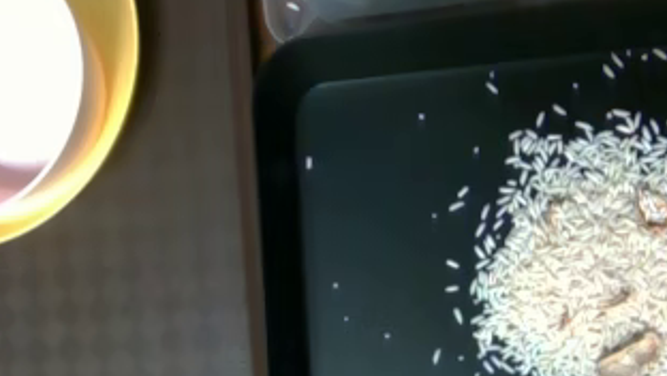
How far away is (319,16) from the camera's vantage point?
297mm

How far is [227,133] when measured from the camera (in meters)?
0.32

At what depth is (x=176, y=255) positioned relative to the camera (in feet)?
1.05

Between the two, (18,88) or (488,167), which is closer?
(488,167)

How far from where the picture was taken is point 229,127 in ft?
1.05

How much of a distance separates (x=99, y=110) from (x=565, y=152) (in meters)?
0.21

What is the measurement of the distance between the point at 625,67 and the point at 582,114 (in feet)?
0.08

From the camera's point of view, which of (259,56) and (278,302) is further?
(259,56)

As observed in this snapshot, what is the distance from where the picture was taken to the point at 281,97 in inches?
12.00

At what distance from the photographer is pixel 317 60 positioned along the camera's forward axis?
0.985ft

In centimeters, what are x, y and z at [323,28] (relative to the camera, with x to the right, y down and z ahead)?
(-0.5, -6.5, 29.0)

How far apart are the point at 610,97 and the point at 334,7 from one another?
0.392 feet

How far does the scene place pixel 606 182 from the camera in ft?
0.96

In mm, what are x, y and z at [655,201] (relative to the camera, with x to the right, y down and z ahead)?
(129, 6, 289)

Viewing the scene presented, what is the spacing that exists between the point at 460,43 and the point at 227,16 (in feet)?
0.35

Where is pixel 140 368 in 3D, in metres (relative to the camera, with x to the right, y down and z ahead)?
(-0.092, 0.085, 0.317)

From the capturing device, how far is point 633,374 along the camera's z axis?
28.3 cm

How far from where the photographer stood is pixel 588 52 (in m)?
0.30

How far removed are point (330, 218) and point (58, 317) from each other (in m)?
0.14

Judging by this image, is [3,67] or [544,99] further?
[3,67]

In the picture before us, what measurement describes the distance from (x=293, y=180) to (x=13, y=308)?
15.5 centimetres
